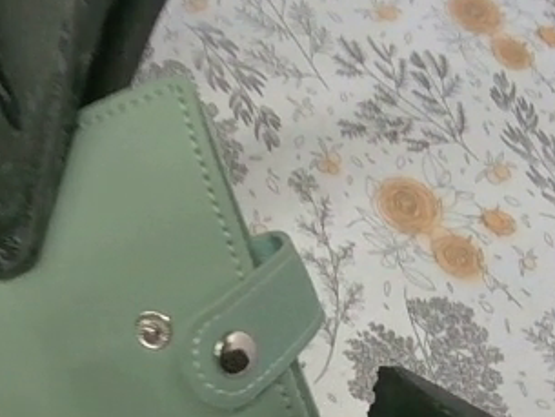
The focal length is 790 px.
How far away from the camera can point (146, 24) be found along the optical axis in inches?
7.58

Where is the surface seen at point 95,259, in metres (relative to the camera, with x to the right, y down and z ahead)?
(-0.042, 0.012, 0.177)

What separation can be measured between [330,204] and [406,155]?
0.214ft

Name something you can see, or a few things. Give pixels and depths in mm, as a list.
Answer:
- green card holder (119,281): 176 mm

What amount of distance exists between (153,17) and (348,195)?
0.292 meters

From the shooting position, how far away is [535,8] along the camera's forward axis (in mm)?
608

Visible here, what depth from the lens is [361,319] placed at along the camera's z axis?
432 mm

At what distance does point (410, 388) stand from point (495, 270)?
354 mm

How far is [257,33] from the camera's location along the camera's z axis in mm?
531

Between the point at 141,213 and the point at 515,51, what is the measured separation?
460 millimetres

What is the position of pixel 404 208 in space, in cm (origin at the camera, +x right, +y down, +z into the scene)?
(7.2, 0.1, 48.1)

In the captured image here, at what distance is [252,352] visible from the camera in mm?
172

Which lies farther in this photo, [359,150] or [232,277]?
[359,150]

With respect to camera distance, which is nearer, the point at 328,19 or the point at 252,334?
the point at 252,334

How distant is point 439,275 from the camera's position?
0.461 metres

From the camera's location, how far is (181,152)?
0.172 m

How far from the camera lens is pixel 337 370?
0.412 meters

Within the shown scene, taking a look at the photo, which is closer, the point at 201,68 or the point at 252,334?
the point at 252,334
